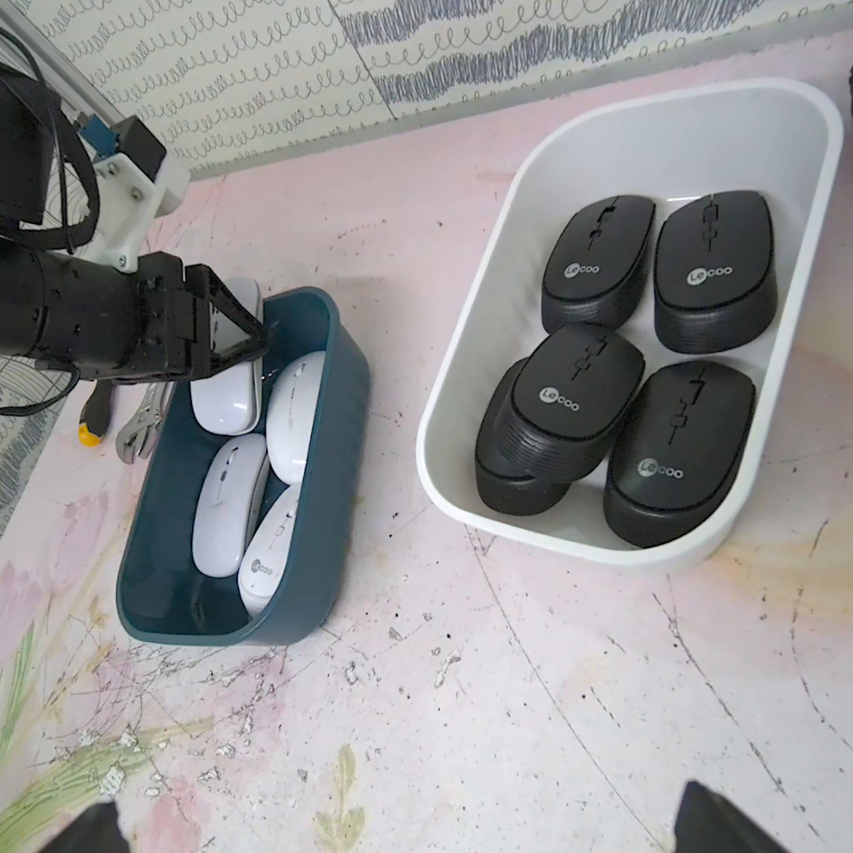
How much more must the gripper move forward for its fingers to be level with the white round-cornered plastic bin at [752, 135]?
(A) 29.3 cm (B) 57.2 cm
A
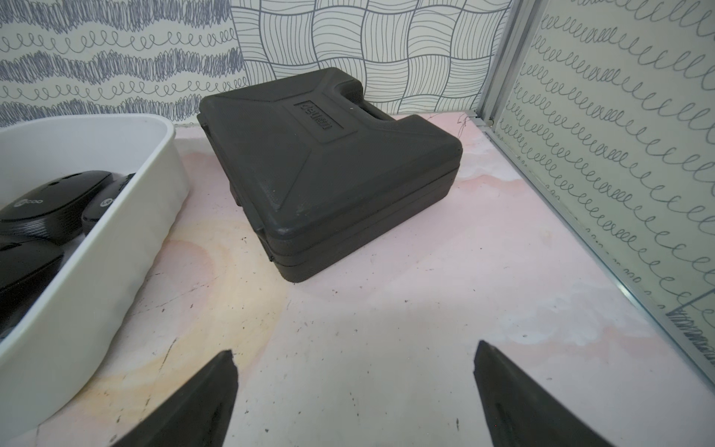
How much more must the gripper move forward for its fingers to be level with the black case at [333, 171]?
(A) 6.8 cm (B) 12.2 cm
B
